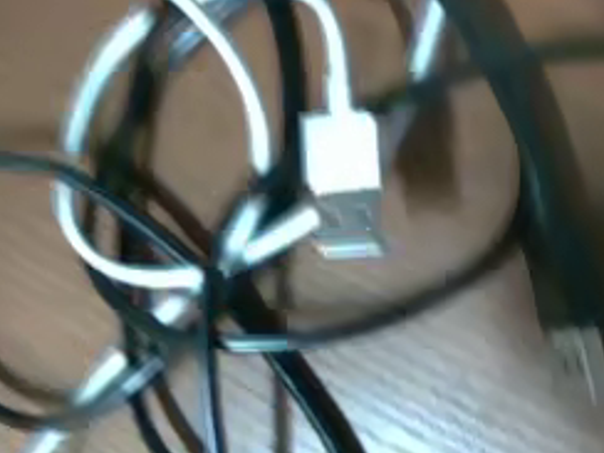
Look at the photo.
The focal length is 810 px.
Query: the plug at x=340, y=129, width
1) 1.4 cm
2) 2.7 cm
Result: 1)
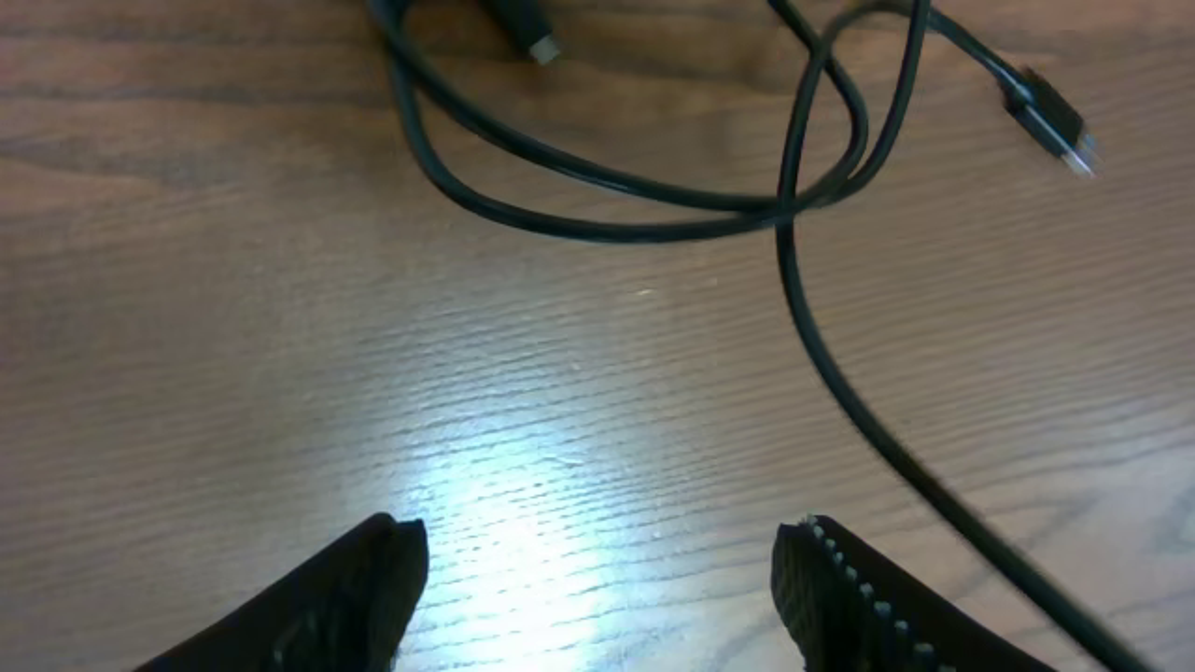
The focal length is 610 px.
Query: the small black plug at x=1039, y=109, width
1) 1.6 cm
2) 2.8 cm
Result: 1)
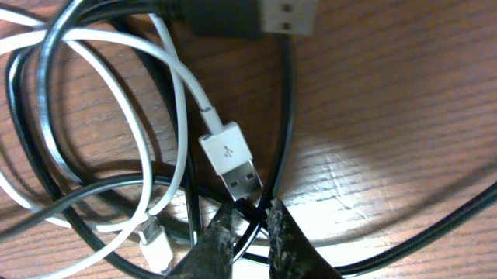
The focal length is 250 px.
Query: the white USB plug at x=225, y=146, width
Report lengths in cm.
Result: 1.4 cm
